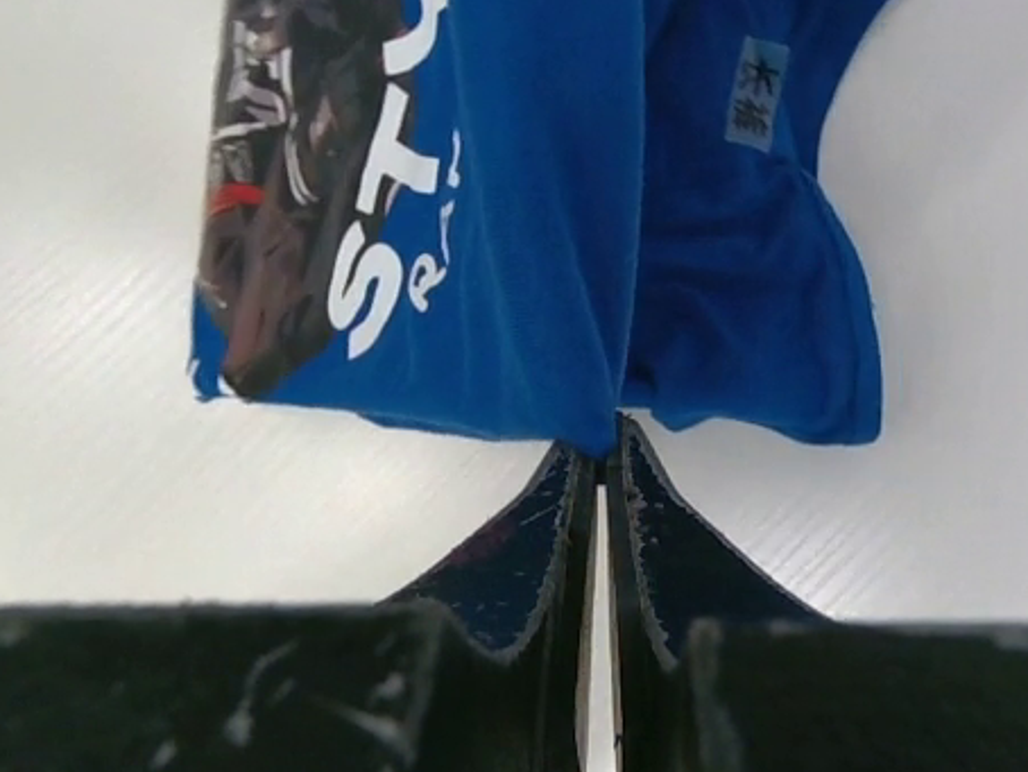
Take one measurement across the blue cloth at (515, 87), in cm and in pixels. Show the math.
Actual span ≈ 18.8 cm
Edges: (220, 59), (822, 118)
Apparent span = √((822 - 220)² + (118 - 59)²) = 605 px
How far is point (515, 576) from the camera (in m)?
0.083
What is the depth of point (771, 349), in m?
0.273
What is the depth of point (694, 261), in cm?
27.7
